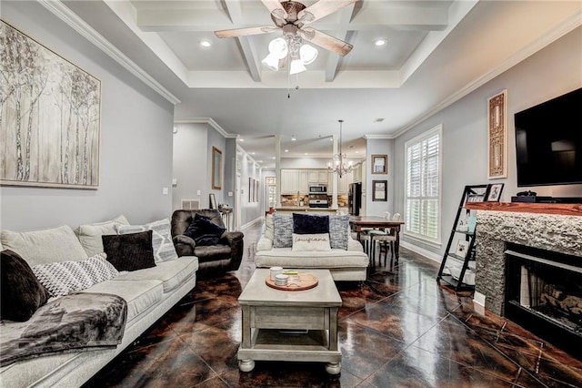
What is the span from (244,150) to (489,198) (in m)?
7.65

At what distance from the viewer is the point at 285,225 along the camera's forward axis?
3830 millimetres

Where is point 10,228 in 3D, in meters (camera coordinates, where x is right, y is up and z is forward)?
(-2.17, -0.26, 2.07)

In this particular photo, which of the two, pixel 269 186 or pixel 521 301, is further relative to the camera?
pixel 269 186

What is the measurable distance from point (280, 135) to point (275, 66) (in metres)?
4.68

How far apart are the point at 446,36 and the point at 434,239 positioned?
11.7 feet

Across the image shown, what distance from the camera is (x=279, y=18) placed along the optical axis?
2.09 metres

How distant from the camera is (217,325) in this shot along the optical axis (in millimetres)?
2436

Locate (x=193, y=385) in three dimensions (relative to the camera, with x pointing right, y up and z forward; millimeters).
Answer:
(-605, -1185, 1657)

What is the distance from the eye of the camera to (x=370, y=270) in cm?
429

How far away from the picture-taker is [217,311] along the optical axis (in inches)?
108

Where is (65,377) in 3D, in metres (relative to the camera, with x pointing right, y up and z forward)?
(-1.19, -0.97, 1.42)

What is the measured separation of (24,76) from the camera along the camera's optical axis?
211cm

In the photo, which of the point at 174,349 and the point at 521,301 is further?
the point at 521,301

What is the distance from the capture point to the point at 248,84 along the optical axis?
161 inches

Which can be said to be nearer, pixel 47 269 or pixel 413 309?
pixel 47 269

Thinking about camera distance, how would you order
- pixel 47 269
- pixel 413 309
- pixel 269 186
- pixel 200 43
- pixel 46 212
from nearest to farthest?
pixel 47 269
pixel 46 212
pixel 413 309
pixel 200 43
pixel 269 186

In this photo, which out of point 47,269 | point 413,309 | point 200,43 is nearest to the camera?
point 47,269

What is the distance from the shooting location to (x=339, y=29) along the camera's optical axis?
282 cm

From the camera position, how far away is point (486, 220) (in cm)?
293

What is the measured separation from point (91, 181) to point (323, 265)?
109 inches

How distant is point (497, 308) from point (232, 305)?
107 inches

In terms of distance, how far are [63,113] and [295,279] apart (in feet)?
8.50
